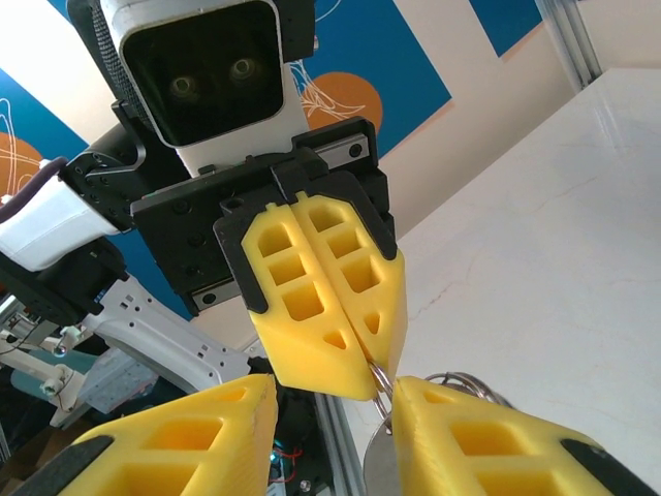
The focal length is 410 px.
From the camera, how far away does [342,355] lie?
10.9cm

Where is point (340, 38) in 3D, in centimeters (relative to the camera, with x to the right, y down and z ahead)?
(2.0, -34.9, 67.4)

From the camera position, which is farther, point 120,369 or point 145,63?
point 120,369

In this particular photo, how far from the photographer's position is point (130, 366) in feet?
2.728

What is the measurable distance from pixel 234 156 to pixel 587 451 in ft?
0.462

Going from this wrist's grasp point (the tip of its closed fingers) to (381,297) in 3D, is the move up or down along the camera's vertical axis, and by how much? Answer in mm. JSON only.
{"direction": "up", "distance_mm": 19}

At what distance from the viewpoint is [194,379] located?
0.487 meters

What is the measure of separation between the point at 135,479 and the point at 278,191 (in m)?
0.100

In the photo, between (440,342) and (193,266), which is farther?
(440,342)

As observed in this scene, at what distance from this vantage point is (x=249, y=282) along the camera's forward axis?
12.1 cm

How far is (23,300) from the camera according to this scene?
407mm

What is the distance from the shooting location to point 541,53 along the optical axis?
0.752 meters

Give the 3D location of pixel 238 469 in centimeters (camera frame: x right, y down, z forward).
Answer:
(-1.4, 3.4, 6.2)

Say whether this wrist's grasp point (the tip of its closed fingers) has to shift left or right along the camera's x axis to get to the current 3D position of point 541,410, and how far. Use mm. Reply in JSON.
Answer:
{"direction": "right", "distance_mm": 212}

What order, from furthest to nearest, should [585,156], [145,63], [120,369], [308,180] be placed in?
1. [120,369]
2. [585,156]
3. [308,180]
4. [145,63]

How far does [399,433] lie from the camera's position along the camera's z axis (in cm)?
8.6

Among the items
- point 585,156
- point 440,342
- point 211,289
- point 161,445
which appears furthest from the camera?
point 585,156

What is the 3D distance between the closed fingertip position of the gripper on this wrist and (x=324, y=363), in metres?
0.018

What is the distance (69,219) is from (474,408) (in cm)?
33.3

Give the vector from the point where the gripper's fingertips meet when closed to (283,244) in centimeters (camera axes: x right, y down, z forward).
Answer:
(-1.6, -3.5, 4.1)

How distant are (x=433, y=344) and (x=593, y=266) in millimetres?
216

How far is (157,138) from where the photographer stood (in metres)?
0.233

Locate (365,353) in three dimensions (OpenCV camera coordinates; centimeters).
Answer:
(1.0, 2.9, 11.3)

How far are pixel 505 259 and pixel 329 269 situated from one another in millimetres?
513

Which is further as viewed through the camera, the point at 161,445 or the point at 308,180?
the point at 308,180

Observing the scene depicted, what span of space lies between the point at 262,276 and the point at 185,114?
54mm

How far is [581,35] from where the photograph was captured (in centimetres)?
72.5
